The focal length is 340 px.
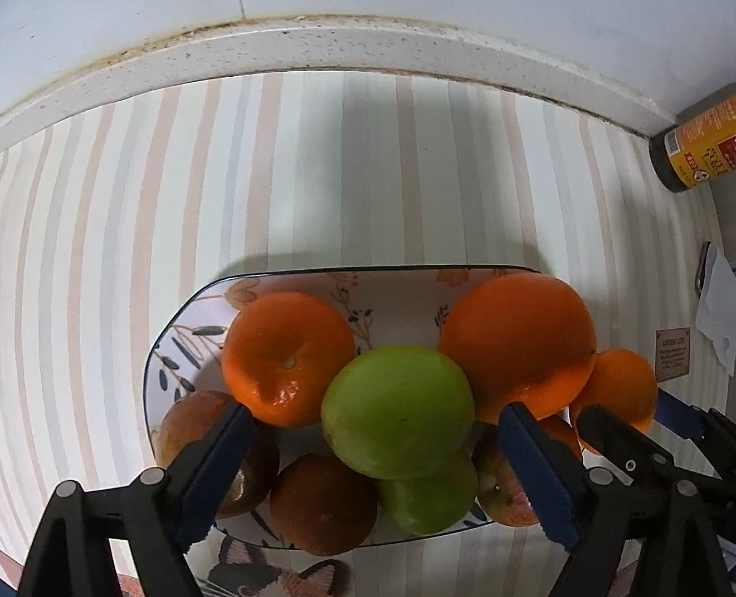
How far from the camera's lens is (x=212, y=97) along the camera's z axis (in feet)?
0.65

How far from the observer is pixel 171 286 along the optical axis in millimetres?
187

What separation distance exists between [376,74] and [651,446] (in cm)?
27.8

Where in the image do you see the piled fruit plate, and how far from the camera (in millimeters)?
(400, 289), 182 millimeters

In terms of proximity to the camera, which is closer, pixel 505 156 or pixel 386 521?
pixel 386 521

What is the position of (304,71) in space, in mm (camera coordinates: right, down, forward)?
(-47, -167, 207)

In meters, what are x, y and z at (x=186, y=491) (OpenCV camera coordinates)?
(-0.045, 0.047, 0.066)

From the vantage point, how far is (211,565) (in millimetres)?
172

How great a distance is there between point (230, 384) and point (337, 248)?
101 millimetres

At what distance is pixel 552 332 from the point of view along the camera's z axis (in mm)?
128

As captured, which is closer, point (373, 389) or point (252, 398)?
point (373, 389)

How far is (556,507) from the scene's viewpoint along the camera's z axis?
0.07 m

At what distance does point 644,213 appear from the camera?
9.24 inches

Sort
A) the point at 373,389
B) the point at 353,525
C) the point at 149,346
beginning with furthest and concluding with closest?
the point at 149,346 > the point at 353,525 > the point at 373,389

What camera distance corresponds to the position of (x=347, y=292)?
17.9 centimetres

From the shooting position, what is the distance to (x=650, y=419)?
0.439ft

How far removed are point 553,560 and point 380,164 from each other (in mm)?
350

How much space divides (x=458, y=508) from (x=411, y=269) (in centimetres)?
12.6
